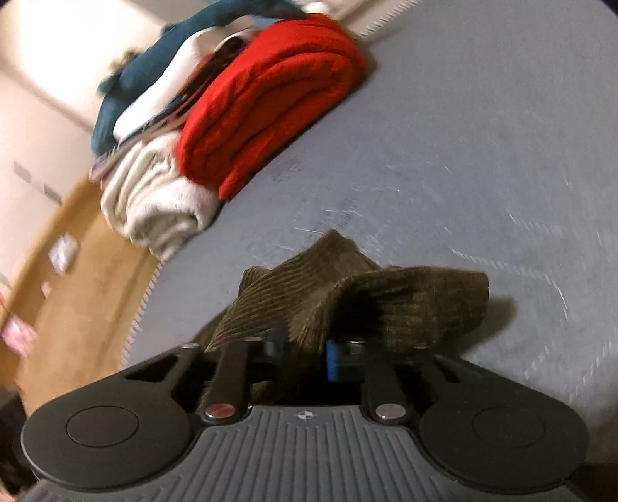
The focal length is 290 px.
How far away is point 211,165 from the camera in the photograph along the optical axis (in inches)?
30.34

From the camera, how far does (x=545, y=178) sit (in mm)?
152

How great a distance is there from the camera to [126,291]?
3.544 feet

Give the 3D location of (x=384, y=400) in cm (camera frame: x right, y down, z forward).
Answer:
(1.8, 3.3, 6.1)

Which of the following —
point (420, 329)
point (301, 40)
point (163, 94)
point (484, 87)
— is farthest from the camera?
point (163, 94)

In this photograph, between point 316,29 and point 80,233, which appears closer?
point 316,29

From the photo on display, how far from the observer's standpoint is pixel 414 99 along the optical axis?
13.89 inches

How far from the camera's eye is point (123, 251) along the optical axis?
3.648 feet

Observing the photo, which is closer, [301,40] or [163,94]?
[301,40]

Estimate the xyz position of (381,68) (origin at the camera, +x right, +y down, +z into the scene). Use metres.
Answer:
(0.163, -0.428, 0.528)

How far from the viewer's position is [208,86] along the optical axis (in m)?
0.682

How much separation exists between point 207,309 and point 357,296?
44.7 centimetres

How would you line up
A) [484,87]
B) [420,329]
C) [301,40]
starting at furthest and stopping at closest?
[301,40] > [484,87] > [420,329]

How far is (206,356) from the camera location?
86 millimetres

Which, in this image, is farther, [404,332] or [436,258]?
[436,258]

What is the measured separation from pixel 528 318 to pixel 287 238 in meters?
0.337

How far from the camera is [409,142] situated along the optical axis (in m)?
0.309

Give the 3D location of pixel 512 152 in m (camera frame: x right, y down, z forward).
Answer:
(0.170, -0.090, 0.185)

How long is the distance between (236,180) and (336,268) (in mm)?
656

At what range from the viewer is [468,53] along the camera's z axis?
0.300 m

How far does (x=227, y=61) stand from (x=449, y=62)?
578 mm

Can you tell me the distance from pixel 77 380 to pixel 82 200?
0.786 metres

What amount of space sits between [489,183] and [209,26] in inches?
34.00
